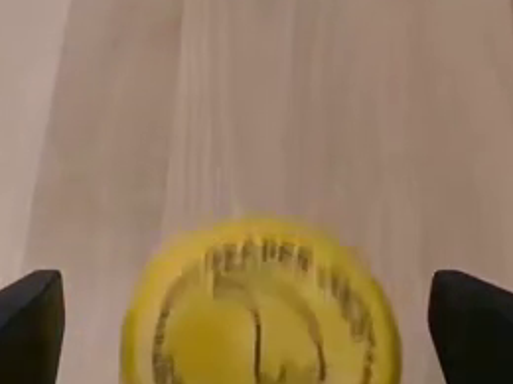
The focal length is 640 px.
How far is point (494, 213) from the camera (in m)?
0.23
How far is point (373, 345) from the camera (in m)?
0.11
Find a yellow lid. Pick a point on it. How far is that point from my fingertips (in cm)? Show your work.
Where the fingertips would meet: pixel (245, 309), depth ~ 11.0 cm
Yellow lid: pixel (257, 337), depth ~ 10.7 cm
Forward = object depth - fingertip depth = 10.7 - 11.0 = -0.3 cm
Right of the fingertips ~ 0.2 cm
Down from the fingertips ~ 0.4 cm
Distance = sqrt(forward**2 + right**2 + down**2) = sqrt((-0.3)**2 + 0.2**2 + 0.4**2) = 0.5 cm
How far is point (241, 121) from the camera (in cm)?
24.9
